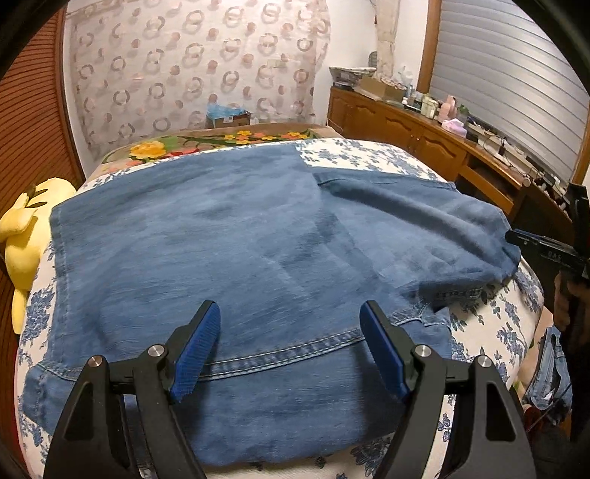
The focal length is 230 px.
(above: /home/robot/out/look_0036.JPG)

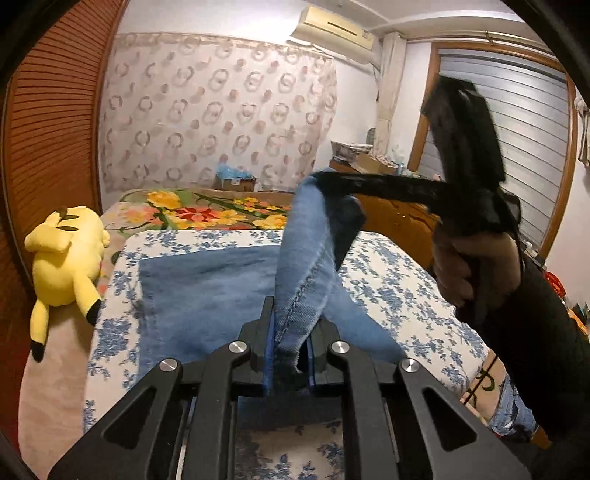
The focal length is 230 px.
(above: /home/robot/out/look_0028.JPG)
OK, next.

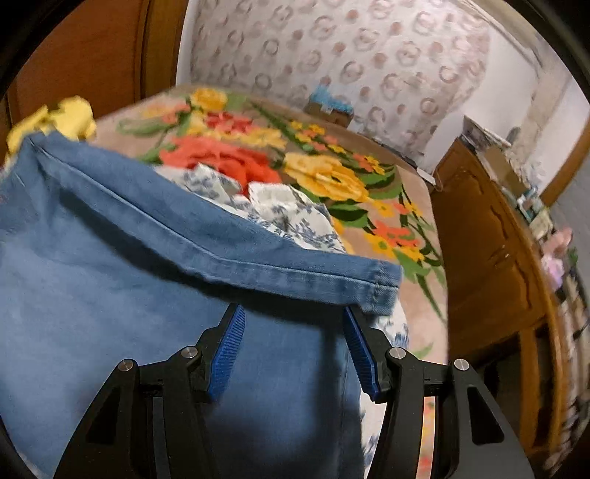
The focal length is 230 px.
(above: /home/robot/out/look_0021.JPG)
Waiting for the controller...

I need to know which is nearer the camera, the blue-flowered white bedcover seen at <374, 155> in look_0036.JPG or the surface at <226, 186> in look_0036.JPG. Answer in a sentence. Pretty sure it's the surface at <226, 186> in look_0036.JPG.
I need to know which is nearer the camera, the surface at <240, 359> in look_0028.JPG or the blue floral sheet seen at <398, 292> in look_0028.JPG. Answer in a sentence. It's the surface at <240, 359> in look_0028.JPG.
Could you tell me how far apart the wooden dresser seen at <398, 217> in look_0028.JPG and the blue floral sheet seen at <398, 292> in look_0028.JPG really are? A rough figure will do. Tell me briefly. ~51 inches
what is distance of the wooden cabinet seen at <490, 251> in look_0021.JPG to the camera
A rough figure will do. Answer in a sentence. The depth is 32 inches.
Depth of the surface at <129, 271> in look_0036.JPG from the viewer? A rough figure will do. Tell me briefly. Around 5 inches.
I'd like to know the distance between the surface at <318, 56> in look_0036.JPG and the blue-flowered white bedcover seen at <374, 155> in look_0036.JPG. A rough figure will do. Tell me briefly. approx 74 inches
